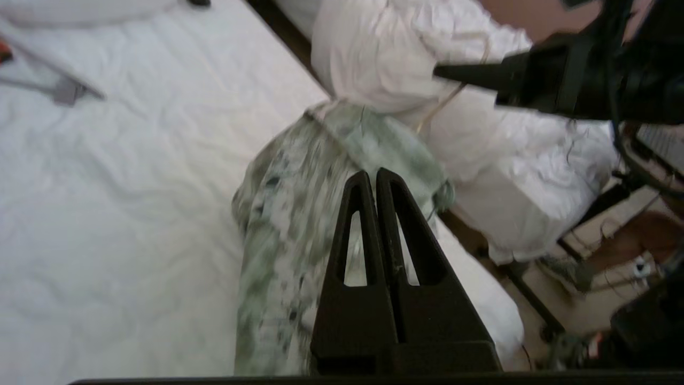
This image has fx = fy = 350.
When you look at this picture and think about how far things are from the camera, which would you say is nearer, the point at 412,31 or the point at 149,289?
the point at 149,289
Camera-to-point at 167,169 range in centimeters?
59.6 centimeters
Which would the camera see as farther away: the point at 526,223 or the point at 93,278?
the point at 526,223
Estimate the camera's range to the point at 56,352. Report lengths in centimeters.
40.3 centimeters
